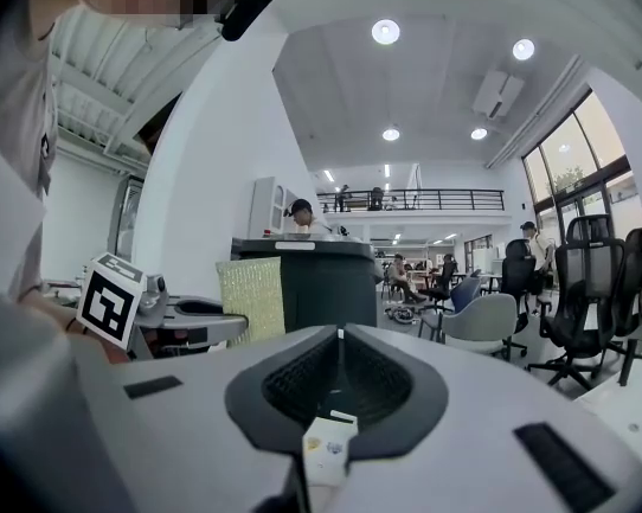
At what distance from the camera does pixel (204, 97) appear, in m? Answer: Approx. 0.406 m.
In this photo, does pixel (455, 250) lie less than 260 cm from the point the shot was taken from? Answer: No.
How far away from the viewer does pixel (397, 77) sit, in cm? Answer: Approx. 271.7 cm.
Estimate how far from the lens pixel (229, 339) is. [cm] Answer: Approx. 20.3 cm.
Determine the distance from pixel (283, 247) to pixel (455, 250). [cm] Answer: Approx. 693.0 cm.
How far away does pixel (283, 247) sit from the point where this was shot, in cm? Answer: Approx. 58.4 cm.
